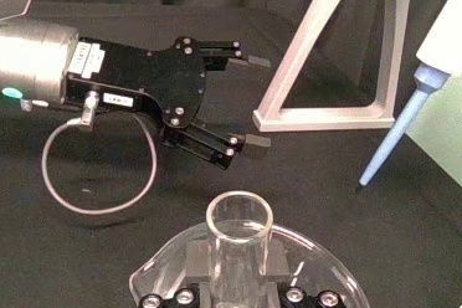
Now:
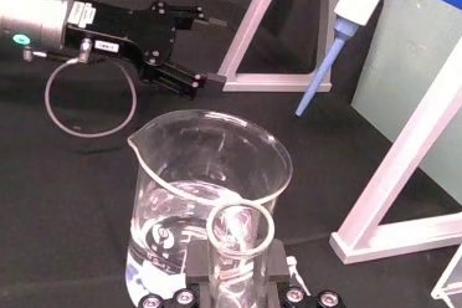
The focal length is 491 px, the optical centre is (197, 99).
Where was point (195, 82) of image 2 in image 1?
[230, 148]
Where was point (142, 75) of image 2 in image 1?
[163, 135]
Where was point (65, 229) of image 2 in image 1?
out of view
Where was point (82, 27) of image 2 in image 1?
[87, 78]
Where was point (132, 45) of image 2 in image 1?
[150, 99]
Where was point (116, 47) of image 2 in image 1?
[129, 101]
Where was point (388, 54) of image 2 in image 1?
hidden
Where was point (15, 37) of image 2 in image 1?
[4, 91]
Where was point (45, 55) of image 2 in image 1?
[46, 104]
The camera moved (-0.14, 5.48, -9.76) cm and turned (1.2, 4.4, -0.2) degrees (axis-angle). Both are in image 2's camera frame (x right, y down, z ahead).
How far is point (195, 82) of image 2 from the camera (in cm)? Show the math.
In image 1: (230, 148)
Lens distortion: small
Without the rotation = (230, 148) rotated by (-1.2, -4.4, 0.2) degrees = (192, 158)
Disparity in y = 158 - 82 = 76 px
Pixels from centre = 158 - 99 = 59 px
Depth = (focal length × move down - pixels from centre × move ahead) / disparity = (491 × 5.48 - 59 × (-9.76)) / 76 = (2690.68 - (-575.84)) / 76 = 3266.52 / 76 = 43.0 cm
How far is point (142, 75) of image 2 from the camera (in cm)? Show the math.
In image 1: (163, 135)
Lens distortion: small
Without the rotation = (163, 135) rotated by (-1.2, -4.4, 0.2) degrees = (125, 146)
Disparity in y = 146 - 75 = 71 px
Pixels from centre = 146 - 99 = 47 px
Depth = (focal length × move down - pixels from centre × move ahead) / disparity = (491 × 5.48 - 47 × (-9.76)) / 71 = (2690.68 - (-458.72)) / 71 = 3149.4 / 71 = 44.4 cm
